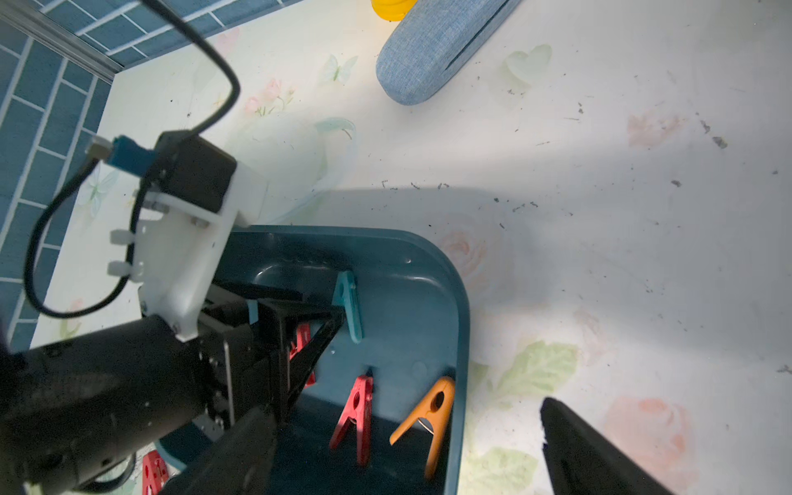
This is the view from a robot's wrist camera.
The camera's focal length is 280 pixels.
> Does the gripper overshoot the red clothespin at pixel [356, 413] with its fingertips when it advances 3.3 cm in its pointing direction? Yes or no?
No
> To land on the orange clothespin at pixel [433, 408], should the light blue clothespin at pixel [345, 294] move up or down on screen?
Down
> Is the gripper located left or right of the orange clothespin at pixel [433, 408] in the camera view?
Left
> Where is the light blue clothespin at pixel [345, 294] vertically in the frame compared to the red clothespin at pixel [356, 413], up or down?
Up
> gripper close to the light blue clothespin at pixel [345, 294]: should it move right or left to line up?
Left
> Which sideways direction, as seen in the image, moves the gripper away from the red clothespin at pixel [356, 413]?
Right
